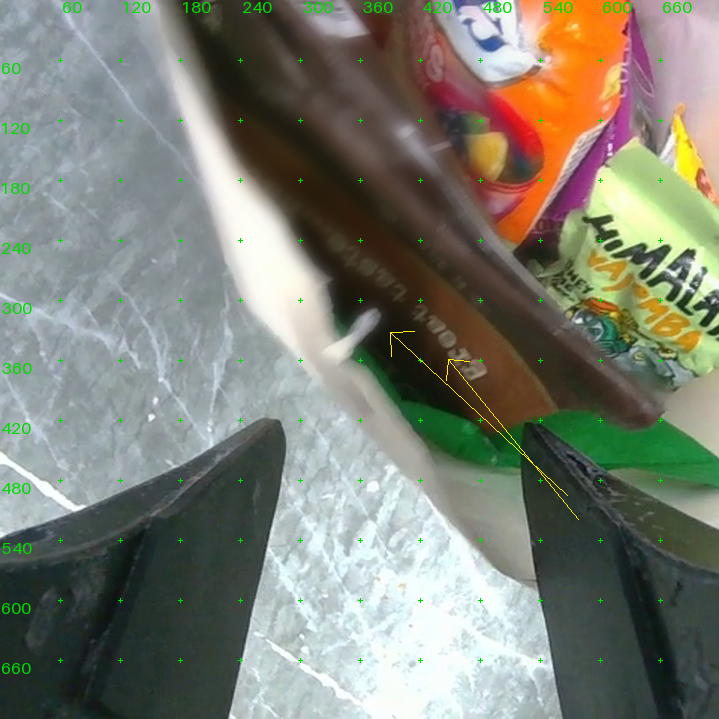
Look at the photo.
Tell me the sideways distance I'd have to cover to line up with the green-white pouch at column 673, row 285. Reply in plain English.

Something like 3.3 inches to the right.

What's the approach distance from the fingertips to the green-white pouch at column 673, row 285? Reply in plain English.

2.7 inches from the fingertips.

